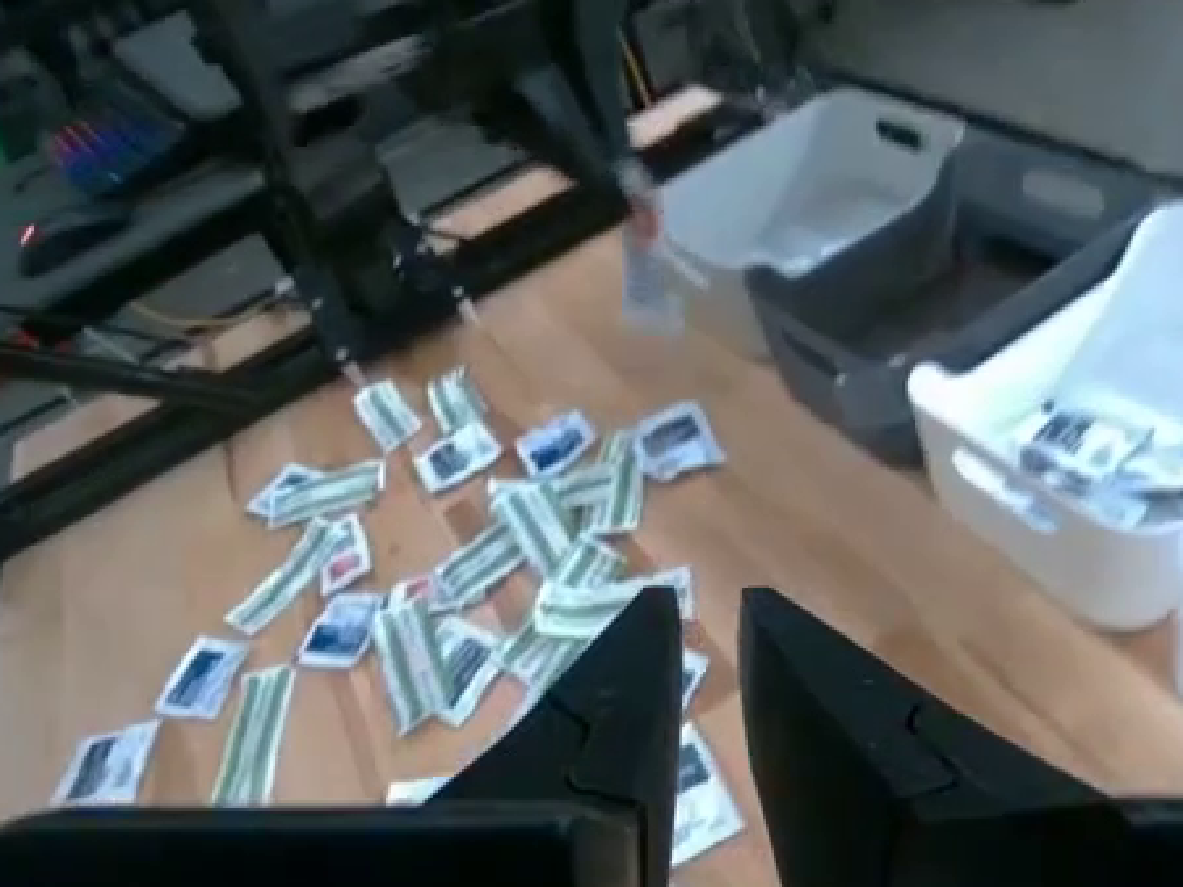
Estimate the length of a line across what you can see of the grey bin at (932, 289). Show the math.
Actual span ≈ 20.9 cm
Edges: (799, 400), (1049, 150)
Span in pixels = √((1049 - 799)² + (400 - 150)²) = 354 px
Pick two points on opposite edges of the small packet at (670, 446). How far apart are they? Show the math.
Actual span ≈ 4.7 cm
Edges: (641, 460), (710, 428)
Span in pixels = √((710 - 641)² + (460 - 428)²) = 76 px
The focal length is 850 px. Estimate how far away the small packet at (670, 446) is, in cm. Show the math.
Depth = focal length · actual span / span in pixels = 850 · 4.7 / 76 = 52.6 cm
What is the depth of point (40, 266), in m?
0.895
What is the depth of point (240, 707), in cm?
47.7
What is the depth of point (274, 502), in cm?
60.3
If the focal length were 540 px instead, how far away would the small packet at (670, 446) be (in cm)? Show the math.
Depth = focal length · actual span / span in pixels = 540 · 4.7 / 76 = 33.4 cm
